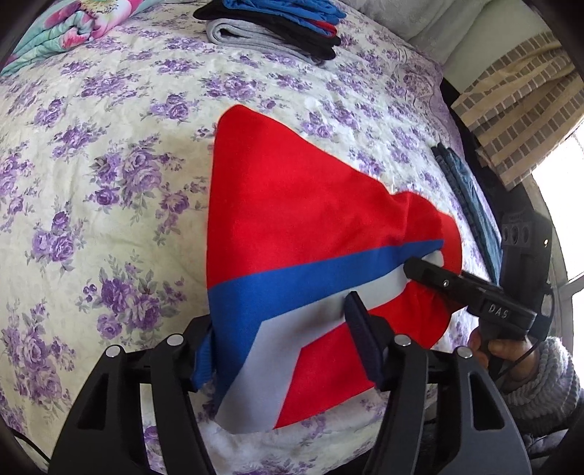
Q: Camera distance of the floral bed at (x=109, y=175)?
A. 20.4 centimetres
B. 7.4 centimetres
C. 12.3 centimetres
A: C
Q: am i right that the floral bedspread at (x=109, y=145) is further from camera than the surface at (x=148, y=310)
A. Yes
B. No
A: A
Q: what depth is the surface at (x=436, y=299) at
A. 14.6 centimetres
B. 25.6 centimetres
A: A
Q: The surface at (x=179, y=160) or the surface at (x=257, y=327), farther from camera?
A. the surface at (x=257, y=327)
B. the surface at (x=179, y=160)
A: B
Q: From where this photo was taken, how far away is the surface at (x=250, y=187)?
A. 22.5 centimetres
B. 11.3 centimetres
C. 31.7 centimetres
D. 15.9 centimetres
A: B
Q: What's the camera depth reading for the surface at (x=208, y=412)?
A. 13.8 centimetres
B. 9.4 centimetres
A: B
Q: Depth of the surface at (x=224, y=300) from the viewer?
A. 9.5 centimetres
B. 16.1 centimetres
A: A
